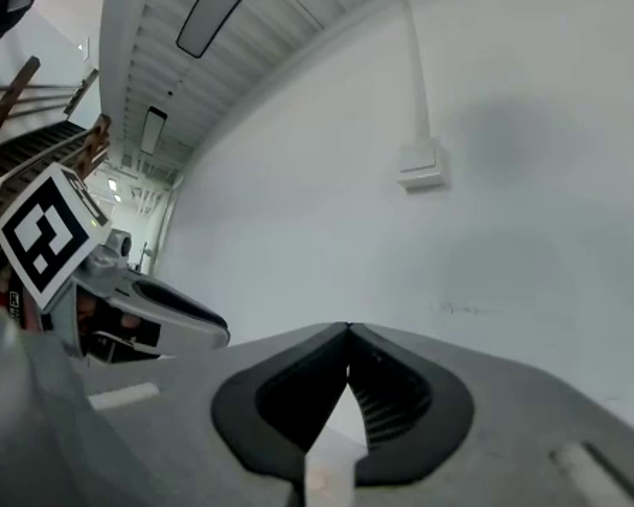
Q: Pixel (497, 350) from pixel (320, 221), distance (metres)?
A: approx. 0.467 metres
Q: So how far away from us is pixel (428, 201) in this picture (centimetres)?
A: approx. 35.6 centimetres
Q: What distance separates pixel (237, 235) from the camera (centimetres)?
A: approx. 91.5 centimetres
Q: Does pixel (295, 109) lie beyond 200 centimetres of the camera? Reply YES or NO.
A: NO
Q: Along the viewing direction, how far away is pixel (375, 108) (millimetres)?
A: approx. 484 millimetres
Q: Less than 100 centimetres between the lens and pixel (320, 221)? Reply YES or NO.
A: YES
